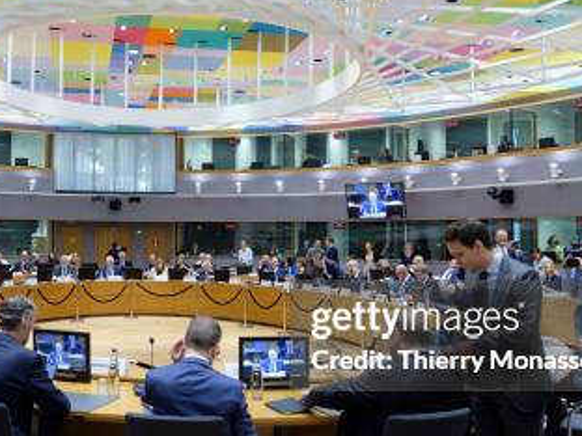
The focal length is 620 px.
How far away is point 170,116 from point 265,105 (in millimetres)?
2183

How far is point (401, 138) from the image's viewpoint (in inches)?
794

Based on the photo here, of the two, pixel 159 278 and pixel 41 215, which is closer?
pixel 159 278

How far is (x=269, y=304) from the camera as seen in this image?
45.0 ft

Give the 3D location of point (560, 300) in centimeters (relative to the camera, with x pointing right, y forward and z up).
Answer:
(386, 990, -121)

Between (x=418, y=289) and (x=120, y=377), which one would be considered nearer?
(x=120, y=377)

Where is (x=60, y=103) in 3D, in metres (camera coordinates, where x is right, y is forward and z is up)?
(-4.71, 12.10, 2.36)

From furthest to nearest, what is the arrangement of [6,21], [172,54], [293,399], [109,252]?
[109,252] → [172,54] → [6,21] → [293,399]

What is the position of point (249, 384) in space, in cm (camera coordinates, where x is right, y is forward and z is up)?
(-30, 432, -116)

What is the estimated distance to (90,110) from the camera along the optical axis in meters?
12.5

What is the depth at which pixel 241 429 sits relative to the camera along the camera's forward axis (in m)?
3.09

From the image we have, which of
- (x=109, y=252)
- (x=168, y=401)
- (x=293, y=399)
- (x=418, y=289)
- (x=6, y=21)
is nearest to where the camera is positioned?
(x=168, y=401)

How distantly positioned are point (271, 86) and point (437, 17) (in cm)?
623

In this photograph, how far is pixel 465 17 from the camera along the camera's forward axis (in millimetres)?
11850

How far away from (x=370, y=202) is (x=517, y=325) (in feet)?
49.7

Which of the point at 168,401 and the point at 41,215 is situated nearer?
the point at 168,401

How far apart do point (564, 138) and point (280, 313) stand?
886 centimetres

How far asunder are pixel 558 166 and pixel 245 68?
25.6ft

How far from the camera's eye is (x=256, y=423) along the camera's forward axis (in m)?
3.68

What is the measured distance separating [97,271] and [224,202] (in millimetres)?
6154

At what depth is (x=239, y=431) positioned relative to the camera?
122 inches

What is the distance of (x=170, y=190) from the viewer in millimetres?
19537

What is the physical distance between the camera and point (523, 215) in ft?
54.7
